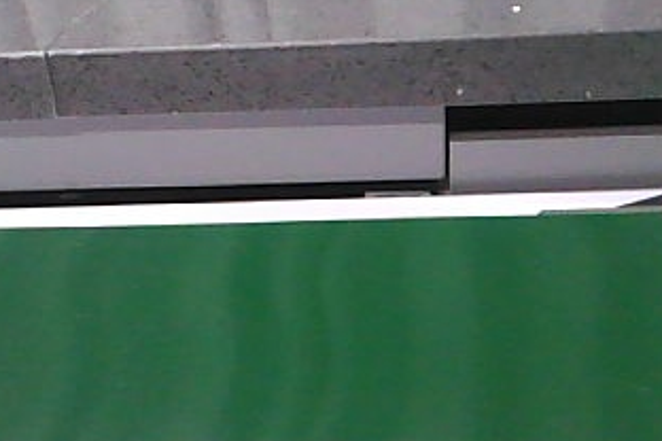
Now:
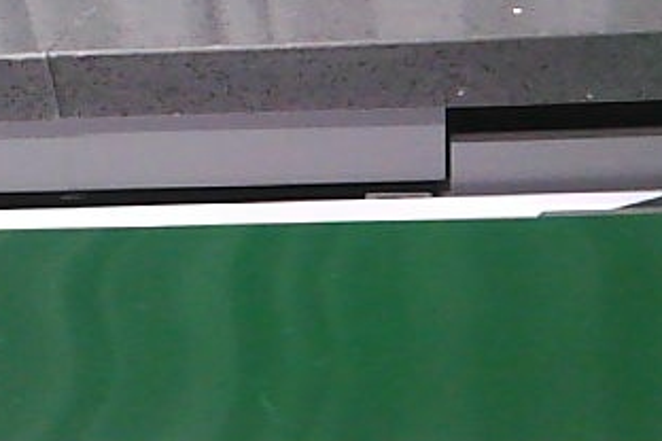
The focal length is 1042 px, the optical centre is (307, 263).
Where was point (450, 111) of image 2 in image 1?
[450, 109]
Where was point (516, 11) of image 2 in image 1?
[515, 9]
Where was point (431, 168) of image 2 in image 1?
[430, 167]
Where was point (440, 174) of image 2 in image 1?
[439, 173]
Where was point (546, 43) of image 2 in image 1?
[545, 41]
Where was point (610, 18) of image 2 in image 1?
[608, 16]
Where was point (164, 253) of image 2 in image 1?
[162, 252]
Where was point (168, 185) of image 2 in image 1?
[167, 184]
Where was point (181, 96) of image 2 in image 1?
[179, 95]
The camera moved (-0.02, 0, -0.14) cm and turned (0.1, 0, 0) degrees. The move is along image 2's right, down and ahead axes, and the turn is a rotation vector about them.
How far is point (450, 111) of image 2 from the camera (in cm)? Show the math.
Match in image 1: (450, 109)
Lens distortion: small
Without the rotation = (450, 109) rotated by (-0.1, 0, 0) degrees = (450, 111)
Disparity in x = 450 − 450 = 0 px, too small to triangulate
Depth by eye ≈ 60.1 cm
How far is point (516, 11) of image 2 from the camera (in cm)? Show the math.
Match in image 1: (515, 9)
Lens distortion: small
Without the rotation = (515, 9) rotated by (-0.1, 0, 0) degrees = (515, 11)
Disparity in x = 515 − 516 = -1 px, too small to triangulate
Depth by eye ≈ 60.0 cm
